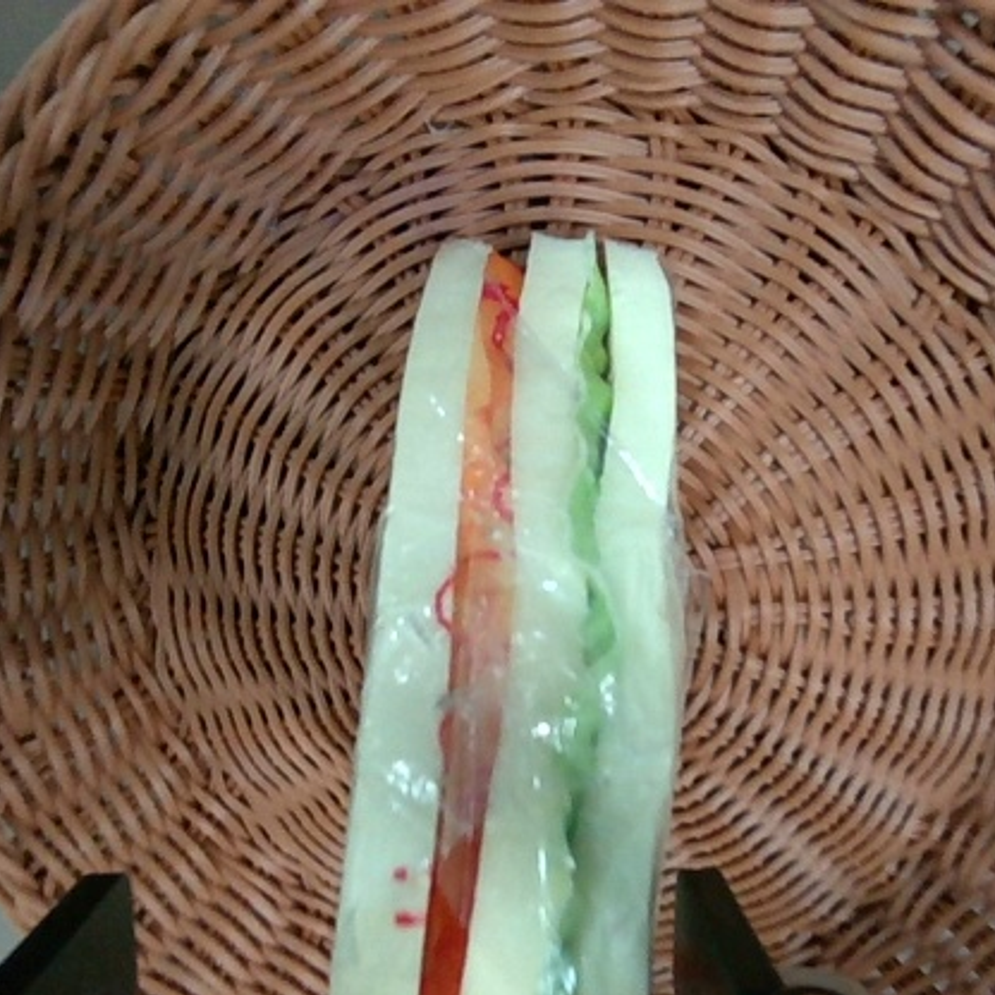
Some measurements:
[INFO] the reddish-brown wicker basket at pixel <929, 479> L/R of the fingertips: right
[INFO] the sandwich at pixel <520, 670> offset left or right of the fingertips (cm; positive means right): +1.1
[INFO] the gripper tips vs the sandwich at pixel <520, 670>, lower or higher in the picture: lower
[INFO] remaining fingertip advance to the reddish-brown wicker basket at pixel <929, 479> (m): 0.059
